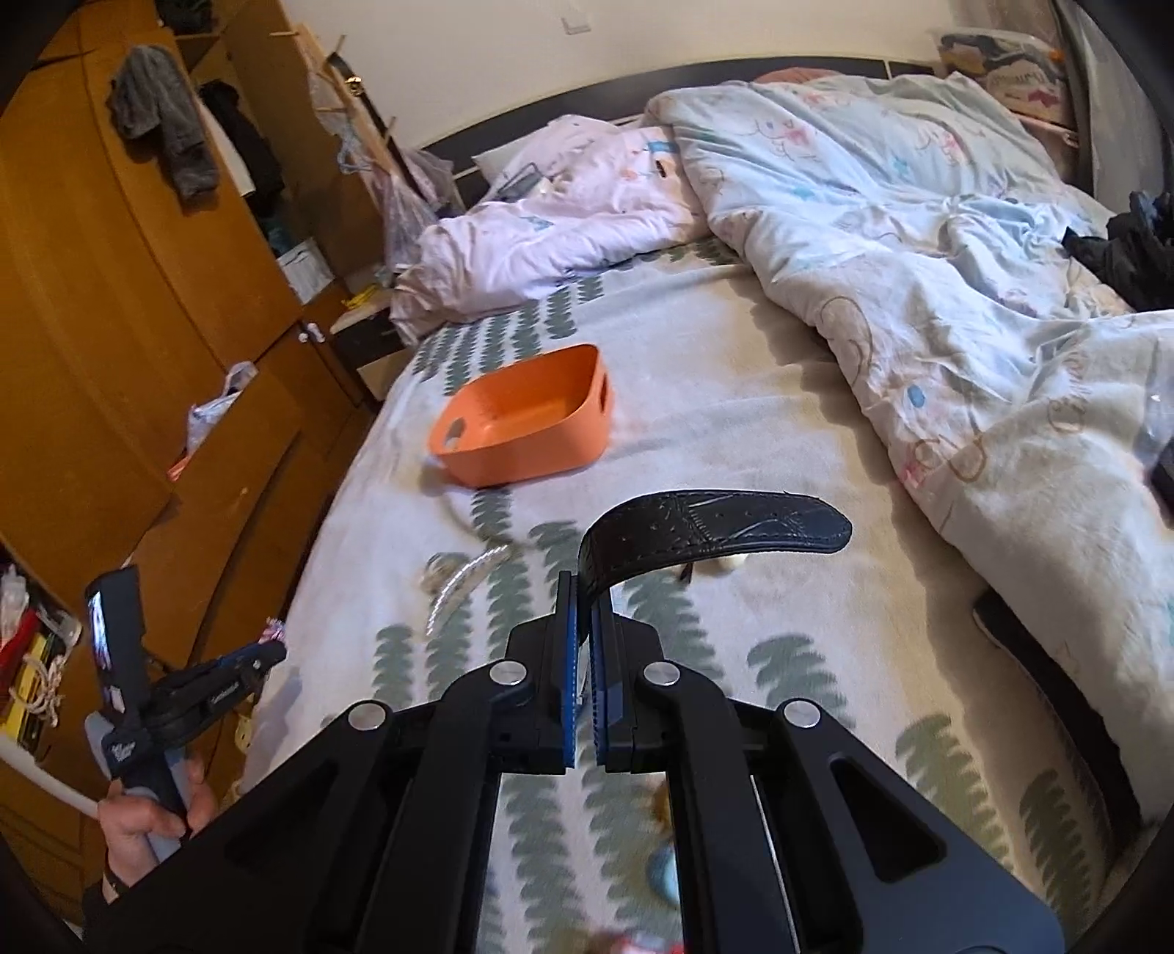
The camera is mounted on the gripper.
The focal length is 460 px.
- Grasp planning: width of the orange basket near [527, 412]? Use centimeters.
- Roughly 20.9 cm.
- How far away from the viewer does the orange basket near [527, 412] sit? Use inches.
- Around 22.3 in.
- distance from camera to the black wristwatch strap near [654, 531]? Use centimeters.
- The camera is 10.1 cm from the black wristwatch strap near [654, 531].
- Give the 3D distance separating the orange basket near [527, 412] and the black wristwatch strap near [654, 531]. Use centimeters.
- Around 48.0 cm.
